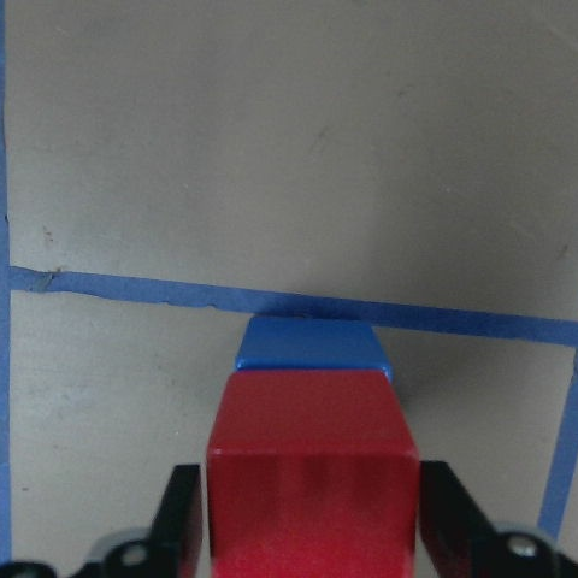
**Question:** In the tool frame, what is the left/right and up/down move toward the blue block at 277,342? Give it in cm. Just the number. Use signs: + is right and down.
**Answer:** (-0.8, -3.5)

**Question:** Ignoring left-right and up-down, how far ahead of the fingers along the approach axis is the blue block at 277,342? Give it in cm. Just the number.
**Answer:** 3.7

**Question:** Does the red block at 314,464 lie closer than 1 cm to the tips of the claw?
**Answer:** No

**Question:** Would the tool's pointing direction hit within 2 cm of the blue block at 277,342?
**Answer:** No

